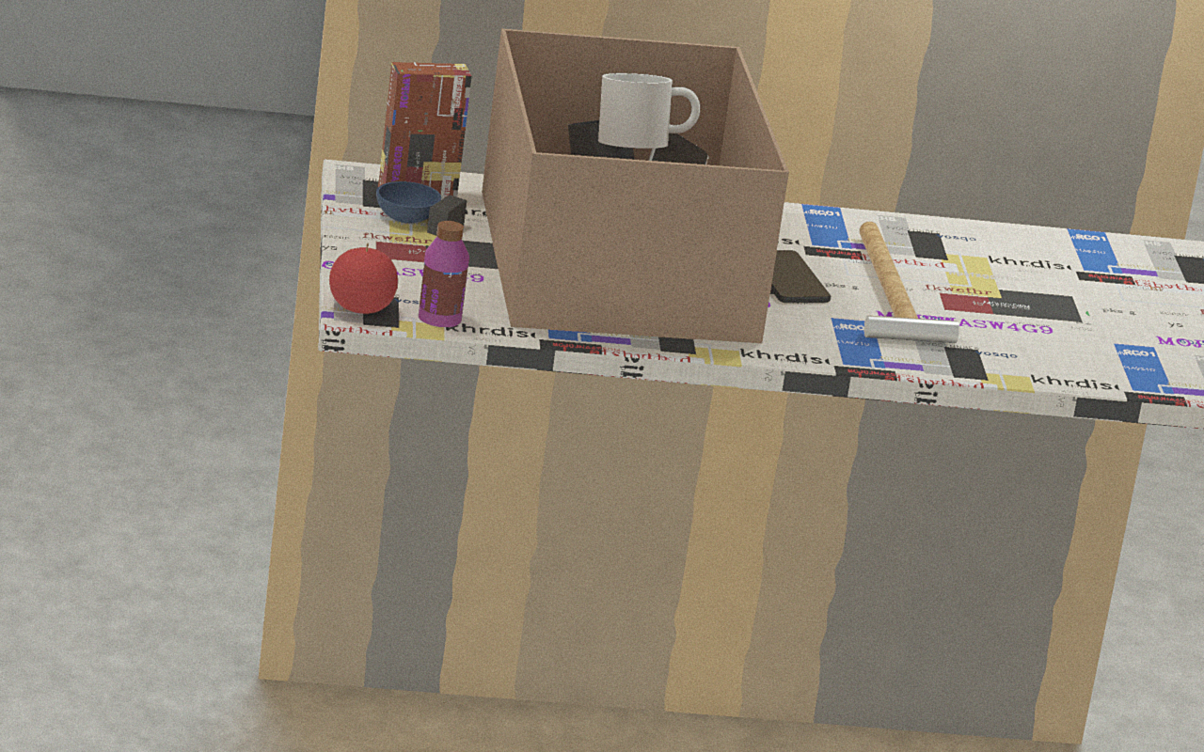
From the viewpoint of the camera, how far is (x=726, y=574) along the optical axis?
5.560 m

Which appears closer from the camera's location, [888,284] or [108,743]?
[888,284]

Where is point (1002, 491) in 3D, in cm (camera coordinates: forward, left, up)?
(552.7, -55.9, -16.1)

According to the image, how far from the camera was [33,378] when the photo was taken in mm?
6362

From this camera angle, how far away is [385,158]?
490.1 centimetres

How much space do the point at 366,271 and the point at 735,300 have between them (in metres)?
0.436

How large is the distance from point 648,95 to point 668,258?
24.5 centimetres

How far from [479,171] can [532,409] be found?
14.24 inches

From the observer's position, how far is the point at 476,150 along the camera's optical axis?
207.08 inches

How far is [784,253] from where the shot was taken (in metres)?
4.905

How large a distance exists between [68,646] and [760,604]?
3.221 feet

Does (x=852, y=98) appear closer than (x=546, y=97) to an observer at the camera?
No

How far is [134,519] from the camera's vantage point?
5.973 meters

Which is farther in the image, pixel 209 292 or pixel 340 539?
pixel 209 292

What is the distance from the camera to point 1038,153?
17.414 ft

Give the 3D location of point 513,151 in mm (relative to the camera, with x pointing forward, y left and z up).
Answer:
(4705, 106, 267)

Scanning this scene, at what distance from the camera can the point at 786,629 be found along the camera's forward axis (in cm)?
560.3
